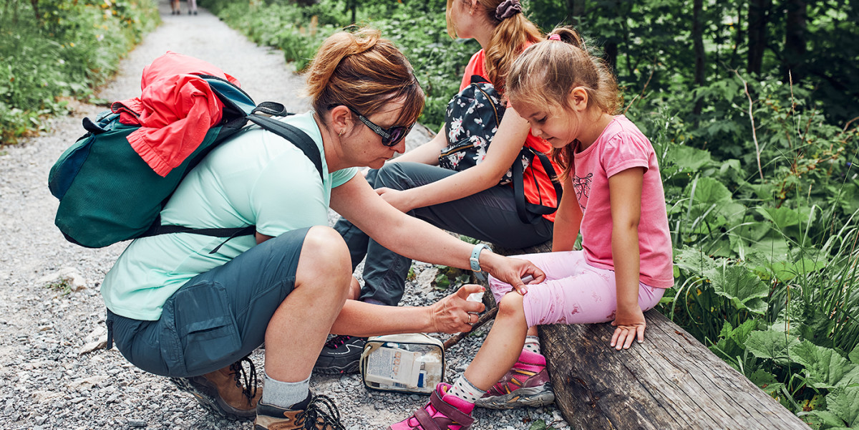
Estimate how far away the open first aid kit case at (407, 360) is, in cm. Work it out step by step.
Edges: (359, 364), (444, 364)
Real span ≈ 33.3 cm
Span in pixels = 444 − 359 = 85 px
Focal length ≈ 590 px
Distance from the camera = focal length × real span ÷ span in pixels = 590 × 33.3 ÷ 85 = 231.1 cm
